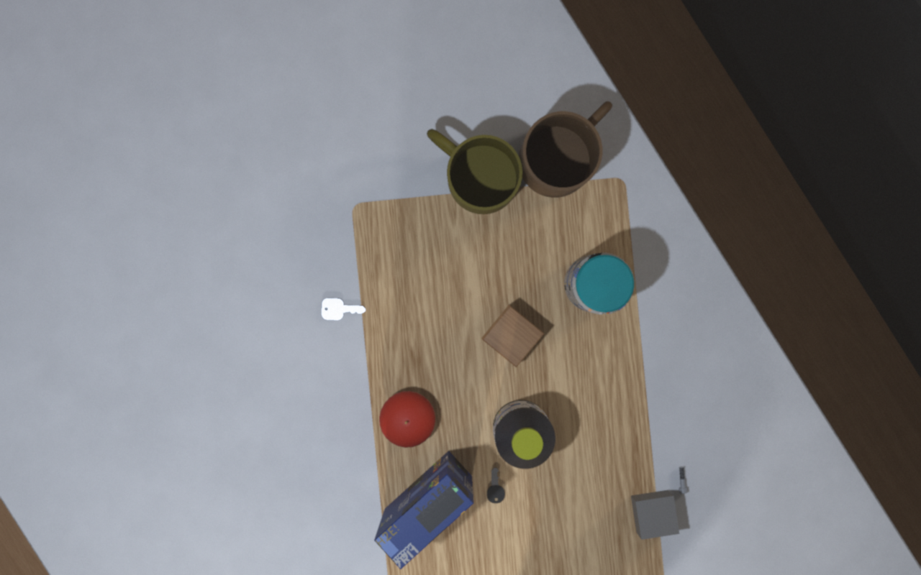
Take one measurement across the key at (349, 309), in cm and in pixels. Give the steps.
Actual span ≈ 4.6 cm
Edges: (322, 309), (365, 309)
Span in the image = 365 − 322 = 43 px
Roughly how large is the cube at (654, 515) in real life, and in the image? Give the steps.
Actual span ≈ 4.6 cm
Edges: (651, 493), (658, 536)
Span in the image = √((658 − 651)² + (536 − 493)²) = 44 px
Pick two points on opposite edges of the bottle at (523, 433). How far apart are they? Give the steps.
Actual span ≈ 5.8 cm
Edges: (496, 447), (549, 421)
Span in the image = √((549 − 496)² + (447 − 421)²) = 59 px
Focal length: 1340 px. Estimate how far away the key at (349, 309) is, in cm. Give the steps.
Distance from the camera = focal length × actual span ÷ span in the image = 1340 × 4.6 ÷ 43 = 143.3 cm
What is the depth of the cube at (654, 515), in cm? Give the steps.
Distance from the camera = focal length × actual span ÷ span in the image = 1340 × 4.6 ÷ 44 = 140.1 cm
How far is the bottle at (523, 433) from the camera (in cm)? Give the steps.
Distance from the camera = focal length × actual span ÷ span in the image = 1340 × 5.8 ÷ 59 = 131.7 cm
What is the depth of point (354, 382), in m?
1.46
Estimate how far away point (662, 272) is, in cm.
145.8
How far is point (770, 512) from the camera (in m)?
1.46
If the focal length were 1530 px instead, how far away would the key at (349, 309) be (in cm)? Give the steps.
Distance from the camera = focal length × actual span ÷ span in the image = 1530 × 4.6 ÷ 43 = 163.7 cm
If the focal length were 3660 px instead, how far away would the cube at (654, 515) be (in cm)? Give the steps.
Distance from the camera = focal length × actual span ÷ span in the image = 3660 × 4.6 ÷ 44 = 382.6 cm
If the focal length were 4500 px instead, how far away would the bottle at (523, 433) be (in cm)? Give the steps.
Distance from the camera = focal length × actual span ÷ span in the image = 4500 × 5.8 ÷ 59 = 442.4 cm
